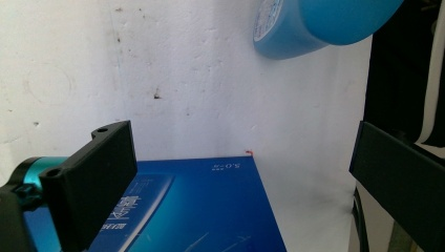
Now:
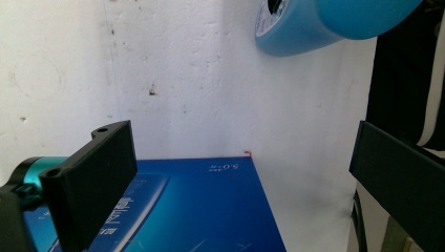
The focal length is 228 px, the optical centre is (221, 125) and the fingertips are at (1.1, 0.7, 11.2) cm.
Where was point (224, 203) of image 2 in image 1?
[226, 200]
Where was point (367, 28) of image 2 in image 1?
[350, 34]
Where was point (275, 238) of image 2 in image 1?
[273, 231]
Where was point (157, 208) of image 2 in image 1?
[164, 205]
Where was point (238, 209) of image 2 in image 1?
[239, 205]
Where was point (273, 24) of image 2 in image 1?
[268, 30]
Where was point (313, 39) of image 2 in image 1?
[303, 44]
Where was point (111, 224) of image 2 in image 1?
[121, 219]
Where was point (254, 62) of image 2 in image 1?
[253, 65]
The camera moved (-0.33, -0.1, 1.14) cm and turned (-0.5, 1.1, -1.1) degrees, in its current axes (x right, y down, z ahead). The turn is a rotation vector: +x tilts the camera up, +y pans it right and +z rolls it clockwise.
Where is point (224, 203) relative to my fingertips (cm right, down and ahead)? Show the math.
Match in image 1: (226, 200)
Lens distortion: small
Corrected for the turn = (226, 200) rotated by (0.5, -1.1, 1.1) degrees = (220, 198)
Disparity in y = 198 - 203 = -5 px, too small to triangulate
Depth: about 18.7 cm
Right of the camera = (x - centre x) * depth / focal length = (224 - 221) * 18.7 / 228 = 0.2 cm
Down from the camera = (y - centre y) * depth / focal length = (203 - 125) * 18.7 / 228 = 6.4 cm
From the fingertips = (right, down, depth) - fingertips = (0.2, 6.4, 18.7) - (1.1, 0.7, 11.2) = (-0.9, 5.7, 7.5) cm
Would closing now pinch that exact spot? no
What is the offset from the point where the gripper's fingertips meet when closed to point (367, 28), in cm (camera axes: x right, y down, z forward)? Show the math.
Match in image 1: (350, 34)
Lens distortion: small
Corrected for the turn = (350, 34) rotated by (0.5, -1.1, 1.1) degrees = (346, 35)
Disparity in x = 346 - 367 = -21 px
Pixels from centre = 346 - 221 = 125 px
Depth = (focal length * move right - pixels from centre * move ahead) / disparity = (228 * (-0.33) - 125 * 1.14) / (-21) = (-75.24 - 142.5) / (-21) = -217.74 / (-21) = 10.4 cm
Right of the camera = (x - centre x) * depth / focal length = (367 - 221) * 10.4 / 228 = 6.7 cm
Down from the camera = (y - centre y) * depth / focal length = (28 - 125) * 10.4 / 228 = -4.4 cm
From the fingertips = (right, down, depth) - fingertips = (6.7, -4.4, 10.4) - (1.1, 0.7, 11.2) = (5.6, -5.1, -0.8) cm
Would closing now pinch that exact spot? no
